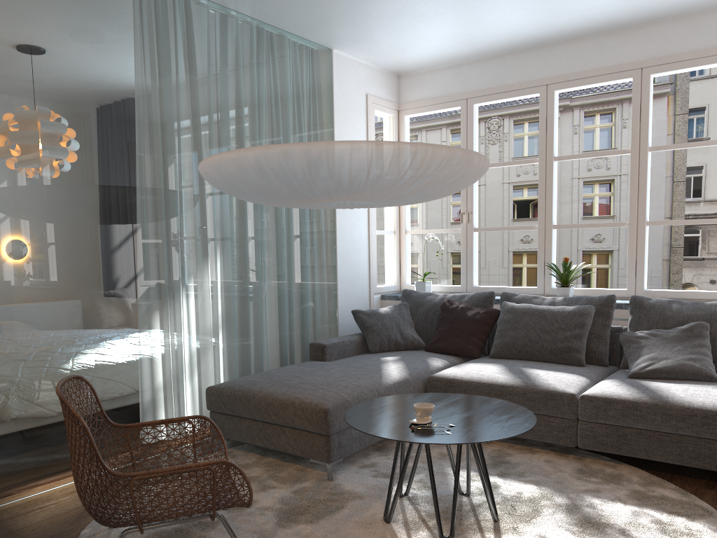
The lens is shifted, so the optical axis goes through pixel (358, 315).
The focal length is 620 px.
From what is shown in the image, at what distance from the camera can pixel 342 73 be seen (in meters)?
4.99

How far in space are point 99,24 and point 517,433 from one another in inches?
117

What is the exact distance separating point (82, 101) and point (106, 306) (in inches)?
42.9

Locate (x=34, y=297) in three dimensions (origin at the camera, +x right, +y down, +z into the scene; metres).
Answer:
(-1.62, -0.09, 3.10)

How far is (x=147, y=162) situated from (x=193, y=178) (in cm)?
33

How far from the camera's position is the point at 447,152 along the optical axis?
262 cm

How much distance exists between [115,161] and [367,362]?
79.3 inches

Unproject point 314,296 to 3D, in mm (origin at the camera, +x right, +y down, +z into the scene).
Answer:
(-347, -148, 4837)

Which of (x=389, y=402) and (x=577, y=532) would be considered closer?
(x=577, y=532)

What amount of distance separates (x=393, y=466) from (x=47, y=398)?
1.82m

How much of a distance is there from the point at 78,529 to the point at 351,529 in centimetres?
121

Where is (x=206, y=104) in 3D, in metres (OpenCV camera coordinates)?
(-0.96, -1.33, 3.91)

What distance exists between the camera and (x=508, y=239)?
62.8 metres

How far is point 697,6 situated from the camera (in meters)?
4.13

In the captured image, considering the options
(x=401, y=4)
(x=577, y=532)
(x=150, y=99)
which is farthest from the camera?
(x=401, y=4)

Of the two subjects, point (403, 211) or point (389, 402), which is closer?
point (389, 402)

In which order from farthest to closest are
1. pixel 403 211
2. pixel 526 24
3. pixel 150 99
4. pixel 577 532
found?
pixel 403 211 > pixel 526 24 > pixel 150 99 > pixel 577 532

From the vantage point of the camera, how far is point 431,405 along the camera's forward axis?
8.83 ft

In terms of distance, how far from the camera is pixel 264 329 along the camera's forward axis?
4417 millimetres

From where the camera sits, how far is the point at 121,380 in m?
3.52

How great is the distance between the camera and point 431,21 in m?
4.32

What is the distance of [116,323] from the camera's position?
11.4 feet

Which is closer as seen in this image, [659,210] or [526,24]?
[526,24]
